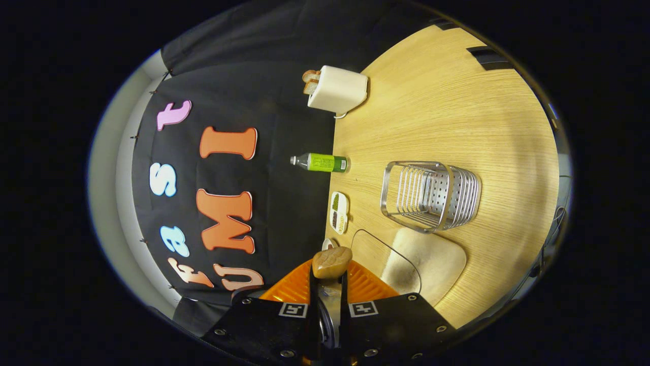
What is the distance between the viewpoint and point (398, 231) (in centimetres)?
30.2

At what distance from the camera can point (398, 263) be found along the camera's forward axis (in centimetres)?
28.3

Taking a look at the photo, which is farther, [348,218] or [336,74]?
[348,218]

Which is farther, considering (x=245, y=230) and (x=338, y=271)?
(x=245, y=230)

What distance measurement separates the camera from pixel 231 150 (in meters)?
0.645

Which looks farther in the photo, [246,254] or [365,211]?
[246,254]

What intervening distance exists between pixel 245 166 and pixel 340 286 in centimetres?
71.9

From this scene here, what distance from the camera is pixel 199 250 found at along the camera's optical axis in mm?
648

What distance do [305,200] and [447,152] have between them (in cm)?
67.5

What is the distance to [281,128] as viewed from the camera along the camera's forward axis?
2.299 ft

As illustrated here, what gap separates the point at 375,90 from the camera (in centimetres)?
37.5

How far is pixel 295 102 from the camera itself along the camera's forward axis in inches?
27.41

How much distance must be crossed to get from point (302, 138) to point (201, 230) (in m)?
0.763

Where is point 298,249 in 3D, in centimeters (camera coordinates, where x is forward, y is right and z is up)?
(81.9, -15.1, -39.2)

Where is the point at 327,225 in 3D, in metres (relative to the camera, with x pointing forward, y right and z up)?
(0.815, 0.008, -0.230)

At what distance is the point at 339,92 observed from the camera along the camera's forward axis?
0.374m

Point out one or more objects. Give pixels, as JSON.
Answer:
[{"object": "chopstick holder", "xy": [431, 195]}, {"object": "bench", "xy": [457, 112]}]

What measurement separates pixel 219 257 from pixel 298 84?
45.66 inches
